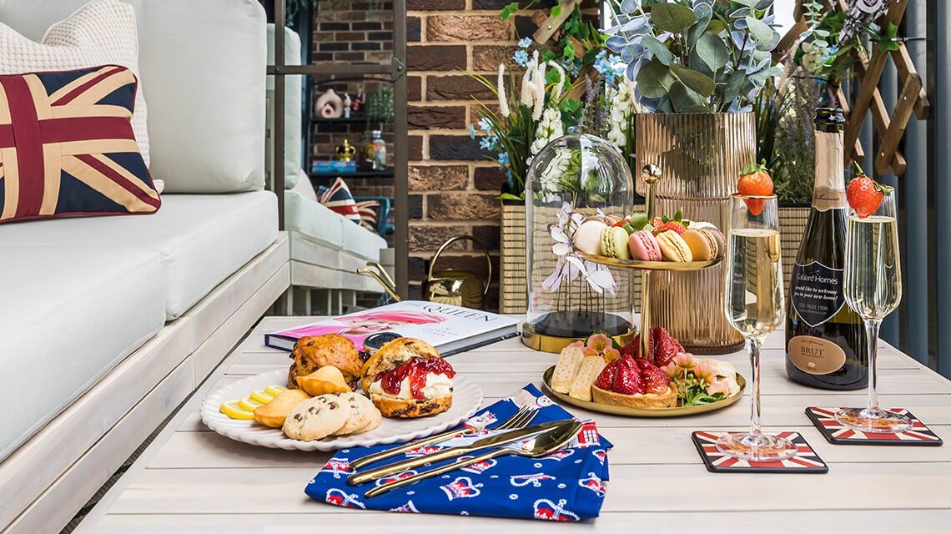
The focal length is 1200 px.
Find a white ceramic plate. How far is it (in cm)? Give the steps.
Pixel: (372, 438)
Endpoints: (203, 417), (469, 417)
Size in the image = 469 − 203 = 266 px
True size ≈ 24.5 cm
Distance = focal length × true size / size in the image = 1200 × 24.5 / 266 = 110.5 cm
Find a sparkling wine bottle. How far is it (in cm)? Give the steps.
Pixel: (823, 279)
Endpoints: (826, 108), (826, 389)
Size in the image = 389 − 108 = 281 px
True size ≈ 28.7 cm
Distance = focal length × true size / size in the image = 1200 × 28.7 / 281 = 122.6 cm
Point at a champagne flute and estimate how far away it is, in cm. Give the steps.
Pixel: (754, 310)
Endpoints: (754, 196), (756, 460)
Size in the image = √((756 − 754)² + (460 − 196)²) = 264 px
True size ≈ 22.5 cm
Distance = focal length × true size / size in the image = 1200 × 22.5 / 264 = 102.3 cm
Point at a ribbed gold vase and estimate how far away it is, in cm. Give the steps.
Pixel: (701, 198)
Endpoints: (695, 114), (695, 352)
Size in the image = 352 − 114 = 238 px
True size ≈ 28.1 cm
Distance = focal length × true size / size in the image = 1200 × 28.1 / 238 = 141.7 cm
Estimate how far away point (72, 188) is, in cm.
178.8
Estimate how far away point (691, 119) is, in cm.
141.2
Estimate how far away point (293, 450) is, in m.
1.07
